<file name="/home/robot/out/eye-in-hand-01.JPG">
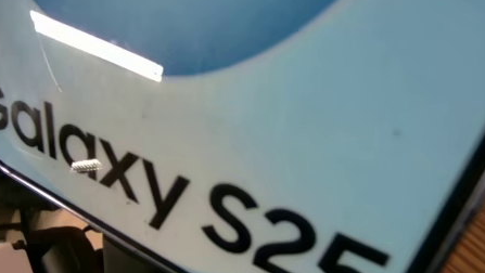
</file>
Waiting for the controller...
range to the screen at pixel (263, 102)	3.3 cm
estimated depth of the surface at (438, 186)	2.8 cm
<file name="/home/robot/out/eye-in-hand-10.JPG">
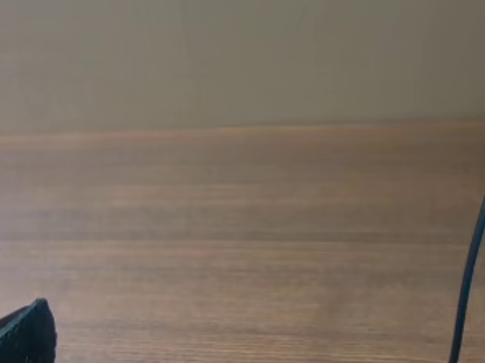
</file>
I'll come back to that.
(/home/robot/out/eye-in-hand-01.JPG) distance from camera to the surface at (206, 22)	3.4 cm
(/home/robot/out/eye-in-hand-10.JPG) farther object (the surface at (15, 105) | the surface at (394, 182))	The surface at (15, 105)
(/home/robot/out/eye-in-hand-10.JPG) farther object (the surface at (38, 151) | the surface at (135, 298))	The surface at (38, 151)
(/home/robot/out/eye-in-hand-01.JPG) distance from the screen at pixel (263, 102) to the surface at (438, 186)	1.6 cm
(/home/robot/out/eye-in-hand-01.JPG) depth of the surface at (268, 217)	3.5 cm
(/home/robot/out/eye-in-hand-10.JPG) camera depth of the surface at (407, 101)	59.8 cm
